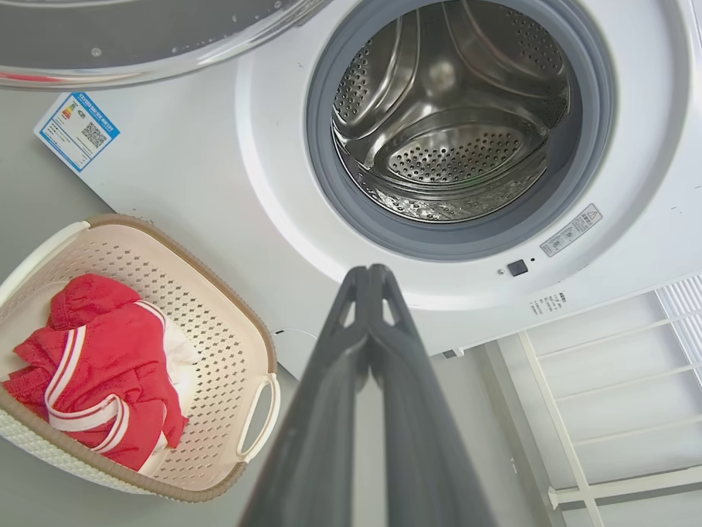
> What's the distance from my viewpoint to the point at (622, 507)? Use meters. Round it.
It's about 1.57 meters away.
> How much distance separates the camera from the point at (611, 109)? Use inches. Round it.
About 15 inches from the camera.
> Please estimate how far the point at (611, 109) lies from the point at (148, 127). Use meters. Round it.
Just about 0.53 meters.
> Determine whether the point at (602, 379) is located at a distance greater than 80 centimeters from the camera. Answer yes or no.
Yes
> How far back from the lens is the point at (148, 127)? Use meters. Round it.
Depth: 0.47 meters.
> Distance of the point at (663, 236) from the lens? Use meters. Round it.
About 0.43 meters from the camera.
